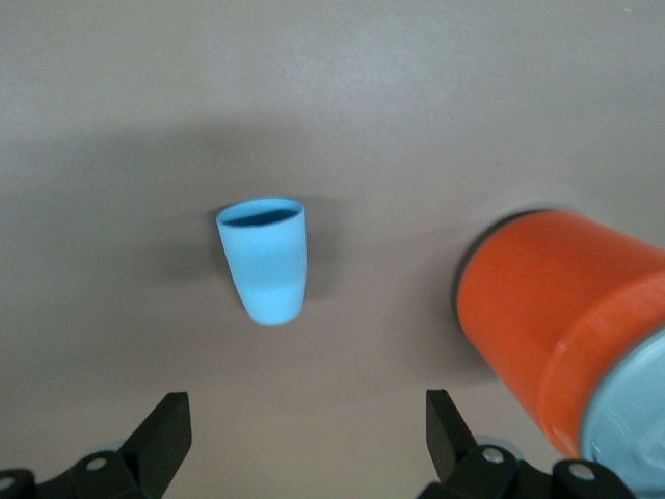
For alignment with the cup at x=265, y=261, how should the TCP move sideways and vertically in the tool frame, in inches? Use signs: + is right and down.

[-1.8, -1.2]

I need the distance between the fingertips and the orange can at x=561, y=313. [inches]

8.7

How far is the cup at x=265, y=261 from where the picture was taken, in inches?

13.3

